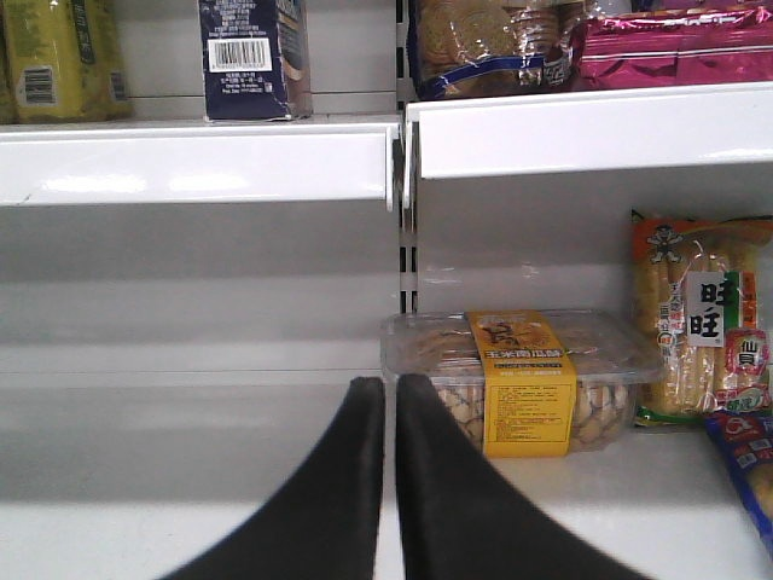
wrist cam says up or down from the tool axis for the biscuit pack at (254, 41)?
Up

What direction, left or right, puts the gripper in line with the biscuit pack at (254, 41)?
Left

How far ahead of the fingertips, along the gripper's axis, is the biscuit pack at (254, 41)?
0.218 m

